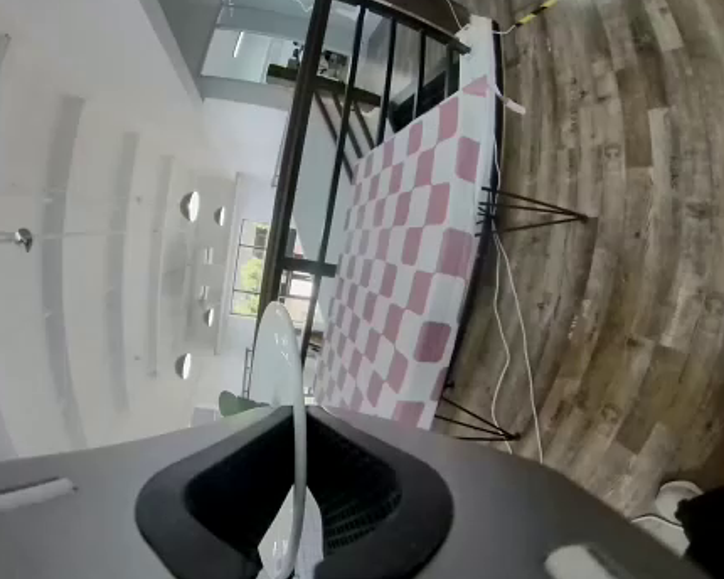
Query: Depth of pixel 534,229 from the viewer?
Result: 1.02 m
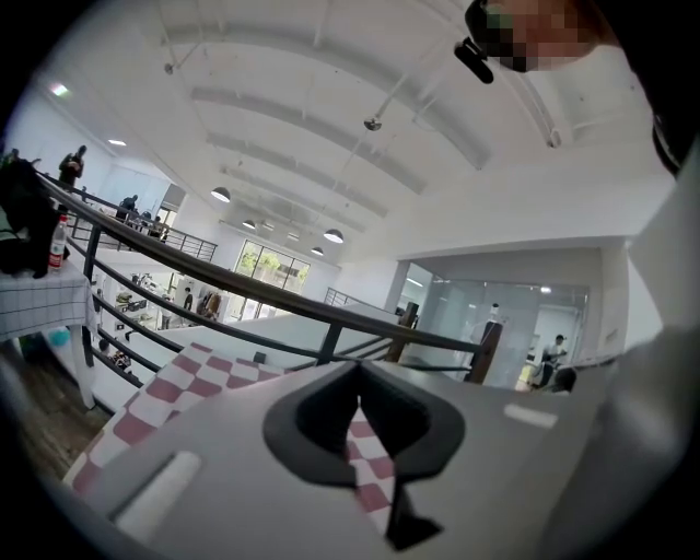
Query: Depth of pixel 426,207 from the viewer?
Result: 2.99 m
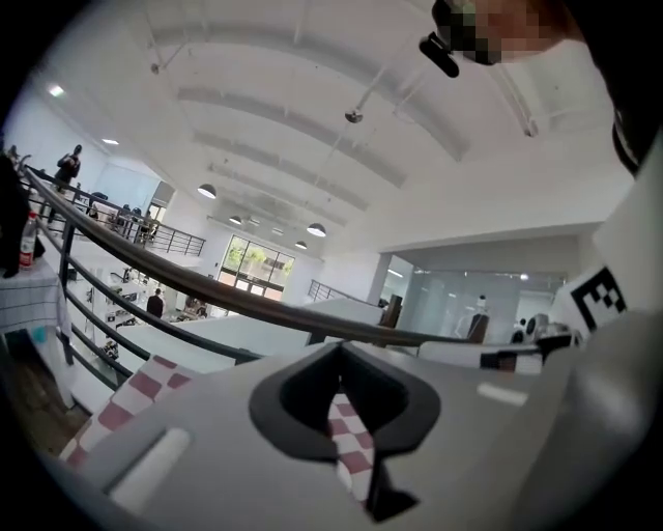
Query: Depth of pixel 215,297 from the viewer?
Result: 0.43 m
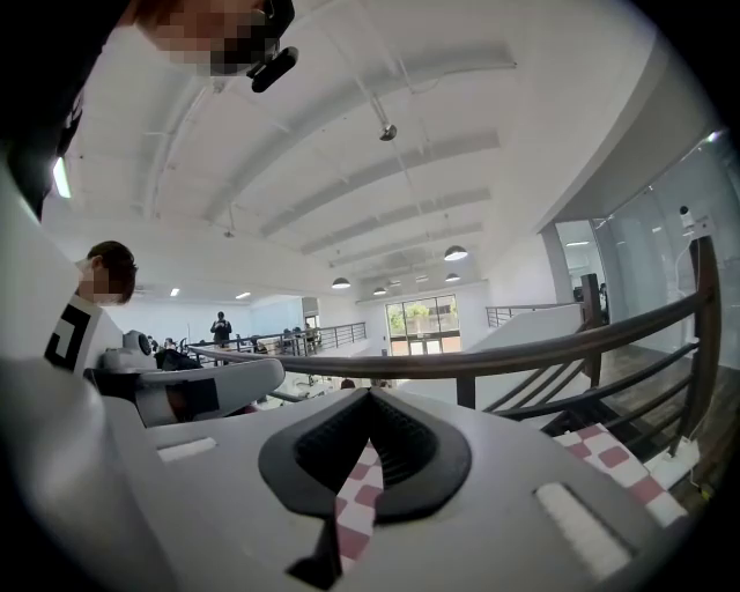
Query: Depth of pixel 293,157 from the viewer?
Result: 2.11 m
